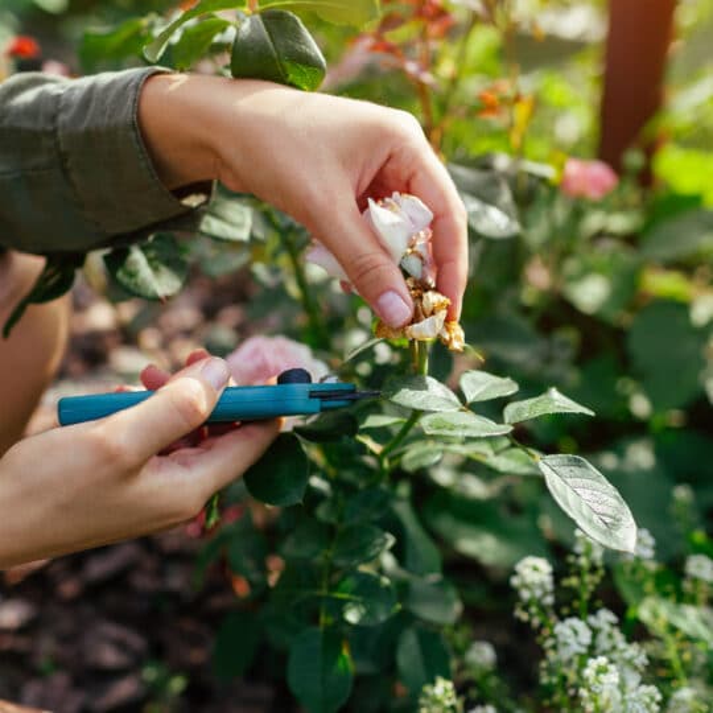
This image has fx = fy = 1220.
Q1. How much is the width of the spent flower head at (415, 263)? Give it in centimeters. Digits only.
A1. 4.9

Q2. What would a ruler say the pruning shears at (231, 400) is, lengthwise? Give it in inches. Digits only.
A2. 6.8

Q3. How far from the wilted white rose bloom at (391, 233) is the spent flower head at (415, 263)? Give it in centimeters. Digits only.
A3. 2.6

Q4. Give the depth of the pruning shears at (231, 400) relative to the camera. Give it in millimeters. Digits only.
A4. 649

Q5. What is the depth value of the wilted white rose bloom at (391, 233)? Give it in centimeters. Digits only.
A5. 62.0

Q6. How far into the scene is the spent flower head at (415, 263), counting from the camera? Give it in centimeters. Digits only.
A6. 63.8

